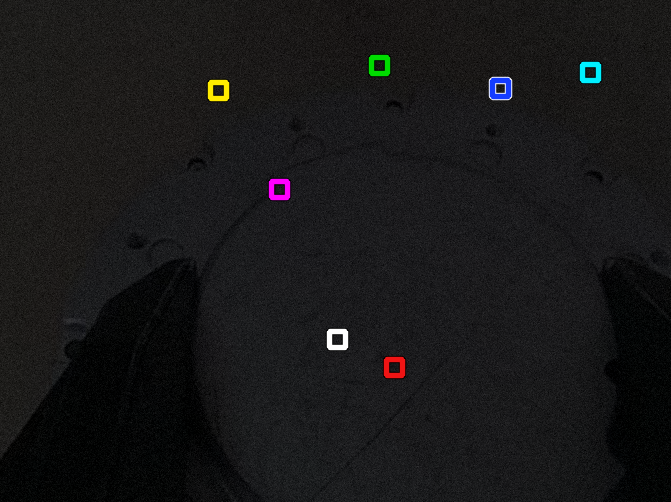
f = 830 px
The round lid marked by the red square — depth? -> Roughly 9.7 centimeters
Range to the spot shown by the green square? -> Roughly 18.0 centimeters
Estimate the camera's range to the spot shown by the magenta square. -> Roughly 10.9 centimeters
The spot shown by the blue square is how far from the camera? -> Roughly 17.9 centimeters
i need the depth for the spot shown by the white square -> Roughly 9.9 centimeters
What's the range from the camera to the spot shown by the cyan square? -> Roughly 18.4 centimeters
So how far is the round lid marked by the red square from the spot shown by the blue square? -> Roughly 10.0 centimeters
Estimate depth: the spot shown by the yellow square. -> Roughly 17.1 centimeters
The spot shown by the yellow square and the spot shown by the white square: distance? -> Roughly 8.8 centimeters
